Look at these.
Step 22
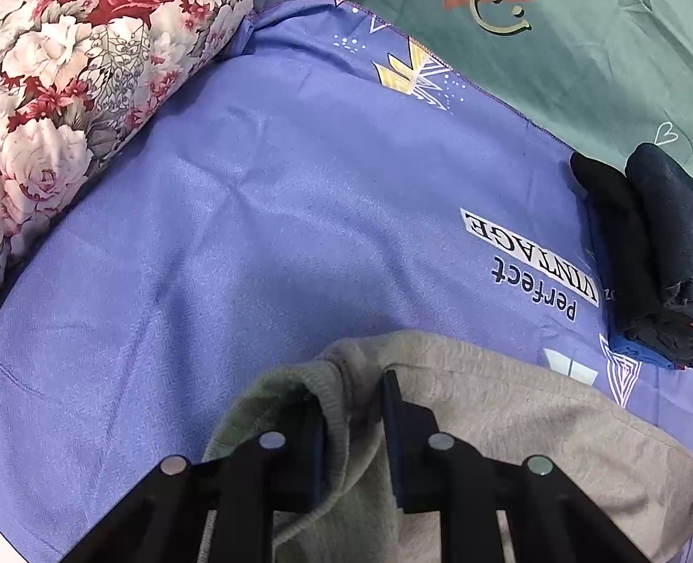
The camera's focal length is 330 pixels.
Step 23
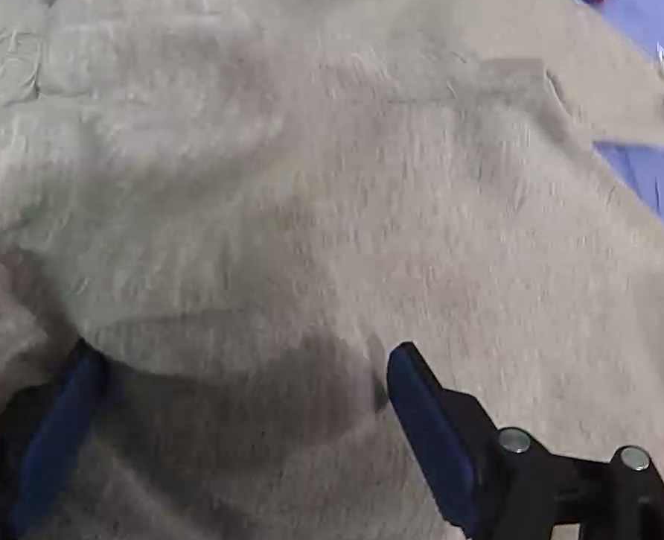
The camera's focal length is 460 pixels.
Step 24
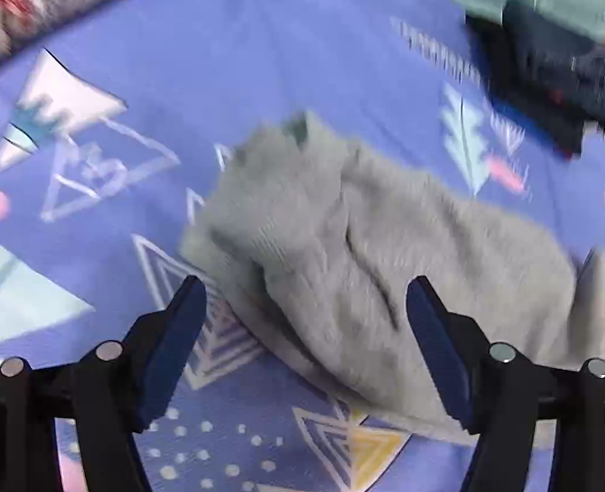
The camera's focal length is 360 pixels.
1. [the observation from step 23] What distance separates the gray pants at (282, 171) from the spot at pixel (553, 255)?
The distance is about 13.4 cm.
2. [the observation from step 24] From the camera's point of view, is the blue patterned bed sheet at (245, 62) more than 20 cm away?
yes
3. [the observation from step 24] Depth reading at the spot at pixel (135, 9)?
Roughly 26.9 cm from the viewpoint.
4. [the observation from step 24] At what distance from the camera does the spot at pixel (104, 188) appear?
19.2 cm, roughly.
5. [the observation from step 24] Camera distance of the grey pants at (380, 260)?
Its depth is about 21.4 cm.
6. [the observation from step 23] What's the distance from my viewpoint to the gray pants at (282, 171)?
Around 14.4 cm.
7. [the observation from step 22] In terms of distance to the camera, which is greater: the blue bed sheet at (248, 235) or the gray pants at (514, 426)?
The blue bed sheet is further.
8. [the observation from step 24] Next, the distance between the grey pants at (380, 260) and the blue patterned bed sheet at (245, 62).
Close to 22.5 cm.
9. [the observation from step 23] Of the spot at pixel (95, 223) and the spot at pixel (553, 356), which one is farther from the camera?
That would be the spot at pixel (553, 356).
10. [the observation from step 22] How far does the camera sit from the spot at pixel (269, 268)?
19.6 cm.
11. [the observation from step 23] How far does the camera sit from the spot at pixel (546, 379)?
Close to 17.7 cm.
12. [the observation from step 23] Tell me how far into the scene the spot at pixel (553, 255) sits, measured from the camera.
19.8 cm.
